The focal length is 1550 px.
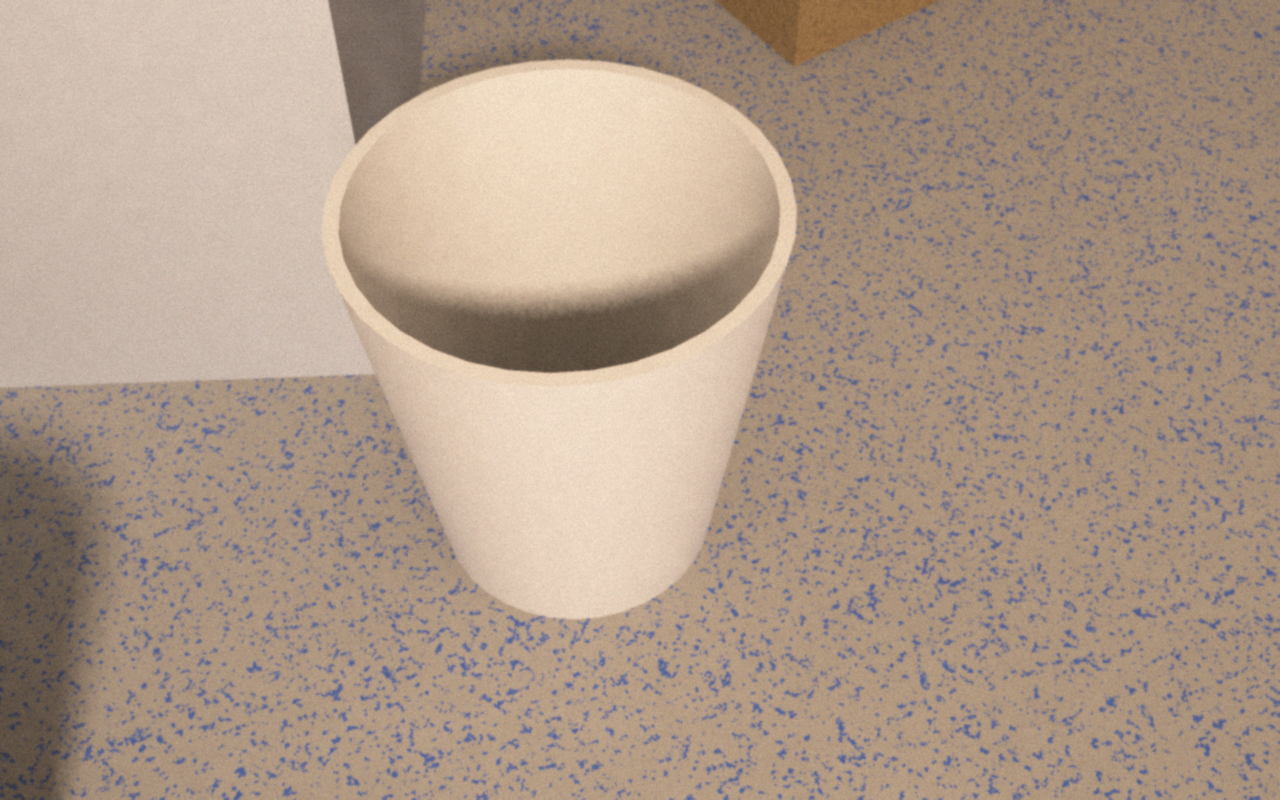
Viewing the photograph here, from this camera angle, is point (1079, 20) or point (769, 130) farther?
point (1079, 20)

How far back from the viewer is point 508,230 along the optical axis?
33.2 centimetres

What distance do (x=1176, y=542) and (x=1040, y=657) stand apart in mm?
46

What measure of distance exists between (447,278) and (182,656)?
0.098 meters

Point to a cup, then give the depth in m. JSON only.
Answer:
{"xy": [560, 278], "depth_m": 0.344}

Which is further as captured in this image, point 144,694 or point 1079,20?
point 1079,20

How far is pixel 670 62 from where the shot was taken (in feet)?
1.504

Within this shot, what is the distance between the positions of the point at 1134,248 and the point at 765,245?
15.6 centimetres

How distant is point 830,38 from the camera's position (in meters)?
0.457

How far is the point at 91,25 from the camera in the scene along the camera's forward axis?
29.9 centimetres

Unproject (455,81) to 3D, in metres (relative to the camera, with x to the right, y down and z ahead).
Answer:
(-0.037, -0.063, 0.307)

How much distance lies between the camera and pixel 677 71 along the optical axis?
1.495 ft

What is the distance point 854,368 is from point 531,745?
126mm

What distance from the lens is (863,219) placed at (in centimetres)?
41.5

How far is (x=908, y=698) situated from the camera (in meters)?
0.322

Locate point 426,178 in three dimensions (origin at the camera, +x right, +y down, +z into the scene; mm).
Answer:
(-43, -45, 312)

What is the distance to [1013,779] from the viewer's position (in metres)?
0.310

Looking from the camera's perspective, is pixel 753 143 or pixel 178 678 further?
pixel 178 678
